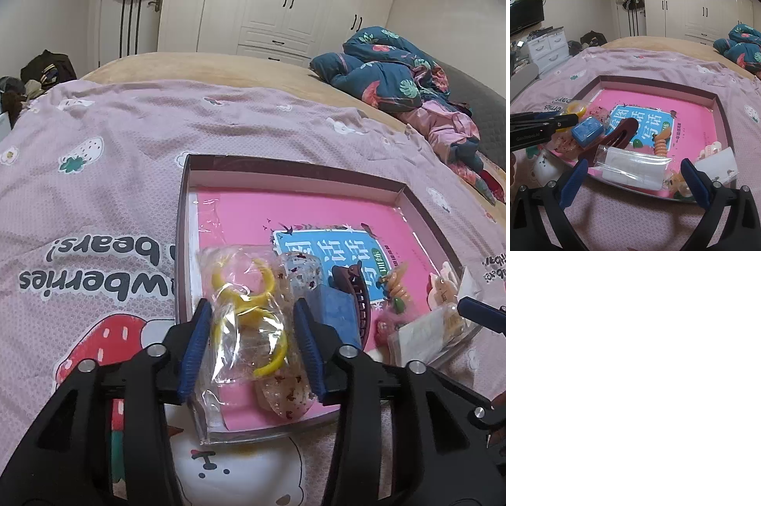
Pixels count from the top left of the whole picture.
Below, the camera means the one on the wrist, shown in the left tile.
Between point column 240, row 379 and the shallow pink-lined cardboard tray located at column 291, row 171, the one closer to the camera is point column 240, row 379.
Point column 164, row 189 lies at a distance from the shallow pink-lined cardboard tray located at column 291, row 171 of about 5 inches.
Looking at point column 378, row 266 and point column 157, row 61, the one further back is point column 157, row 61.
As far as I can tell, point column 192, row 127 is 12 inches from the camera.
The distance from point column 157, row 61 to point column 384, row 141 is 38 inches.
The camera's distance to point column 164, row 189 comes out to 9 inches.
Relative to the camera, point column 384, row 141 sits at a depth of 18 inches.
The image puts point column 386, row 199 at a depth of 12 inches.
